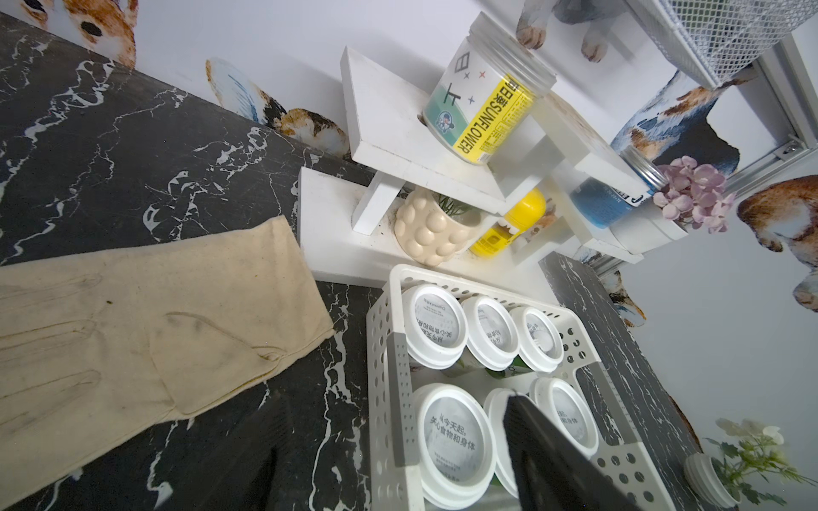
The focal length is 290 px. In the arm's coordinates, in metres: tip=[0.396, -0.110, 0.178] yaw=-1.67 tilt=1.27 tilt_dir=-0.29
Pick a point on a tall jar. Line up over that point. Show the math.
Tall jar: at (495, 78)
Spot straight below the gripper: (280, 476)
Gap right in the picture ~ 0.050 m
Gap up in the picture ~ 0.215 m
Picture right, in the arm's axes = (cos(yaw), sin(yaw)) = (cos(-1.67), sin(-1.67)) = (-0.099, -0.995)
Picture up, in the arm's axes = (-sin(yaw), cos(yaw)) = (0.995, -0.099)
Move = gap right * picture right + gap up * picture up = 0.050 * (-0.099, -0.995) + 0.215 * (0.995, -0.099) = (0.209, -0.071) m
New position = tip + move = (0.396, -0.110) + (0.209, -0.071) = (0.605, -0.181) m
Length of the move = sqrt(0.209**2 + (-0.071)**2) = 0.221 m
Already lined up (within 0.02 m)? 0.221 >= 0.02, so no
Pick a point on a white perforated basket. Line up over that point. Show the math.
White perforated basket: at (623, 462)
Spot straight below the gripper: (280, 476)
Gap right in the picture ~ 0.367 m
Gap up in the picture ~ 0.027 m
Picture right, in the arm's axes = (cos(yaw), sin(yaw)) = (cos(-1.67), sin(-1.67)) = (-0.099, -0.995)
Picture up, in the arm's axes = (-sin(yaw), cos(yaw)) = (0.995, -0.099)
Move = gap right * picture right + gap up * picture up = 0.367 * (-0.099, -0.995) + 0.027 * (0.995, -0.099) = (-0.009, -0.368) m
New position = tip + move = (0.396, -0.110) + (-0.009, -0.368) = (0.387, -0.478) m
Length of the move = sqrt((-0.009)**2 + (-0.368)**2) = 0.368 m
Already lined up (within 0.02 m)? 0.368 >= 0.02, so no
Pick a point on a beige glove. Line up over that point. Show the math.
Beige glove: at (137, 334)
Spot straight below the gripper: (280, 476)
Gap right in the picture ~ -0.115 m
Gap up in the picture ~ 0.065 m
Picture right, in the arm's axes = (cos(yaw), sin(yaw)) = (cos(-1.67), sin(-1.67)) = (-0.099, -0.995)
Picture up, in the arm's axes = (-sin(yaw), cos(yaw)) = (0.995, -0.099)
Move = gap right * picture right + gap up * picture up = -0.115 * (-0.099, -0.995) + 0.065 * (0.995, -0.099) = (0.076, 0.108) m
New position = tip + move = (0.396, -0.110) + (0.076, 0.108) = (0.472, -0.002) m
Length of the move = sqrt(0.076**2 + 0.108**2) = 0.132 m
Already lined up (within 0.02 m)? 0.132 >= 0.02, so no
